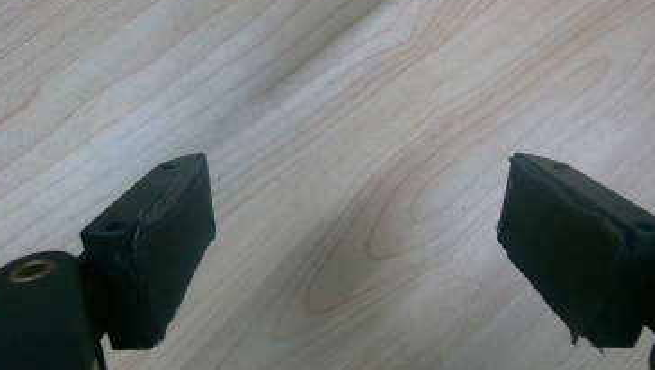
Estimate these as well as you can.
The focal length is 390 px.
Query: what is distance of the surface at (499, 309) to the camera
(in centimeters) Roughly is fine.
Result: 14 centimeters
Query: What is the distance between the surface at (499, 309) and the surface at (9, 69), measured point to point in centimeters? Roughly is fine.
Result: 21 centimeters
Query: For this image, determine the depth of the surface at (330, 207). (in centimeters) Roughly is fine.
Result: 15 centimeters
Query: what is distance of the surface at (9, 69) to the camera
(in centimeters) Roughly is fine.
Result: 15 centimeters
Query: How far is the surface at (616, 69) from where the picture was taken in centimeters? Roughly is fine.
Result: 16 centimeters
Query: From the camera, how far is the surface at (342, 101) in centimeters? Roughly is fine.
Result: 15 centimeters
